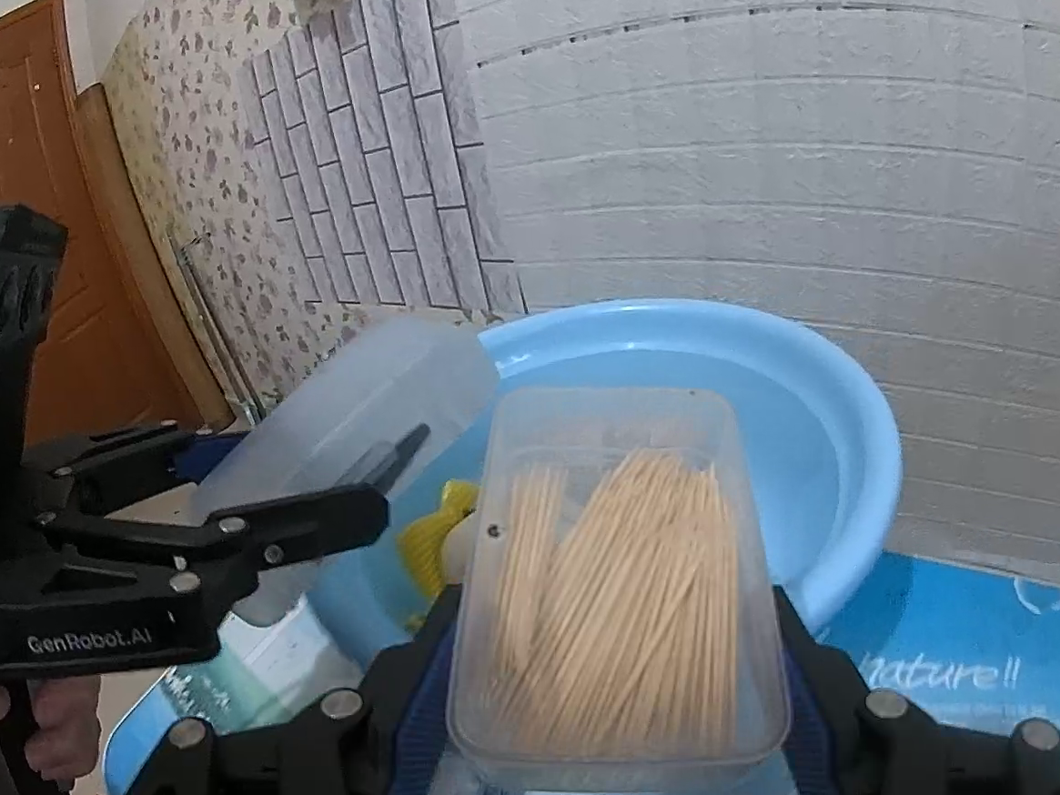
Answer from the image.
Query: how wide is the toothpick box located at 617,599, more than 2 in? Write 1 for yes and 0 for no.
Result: 1
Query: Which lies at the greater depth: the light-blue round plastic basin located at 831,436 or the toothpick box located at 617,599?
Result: Of the pair the light-blue round plastic basin located at 831,436 and the toothpick box located at 617,599, the one farther out is the light-blue round plastic basin.
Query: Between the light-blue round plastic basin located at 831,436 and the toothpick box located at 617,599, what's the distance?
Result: The distance of the light-blue round plastic basin located at 831,436 from the toothpick box located at 617,599 is about 0.157 m.
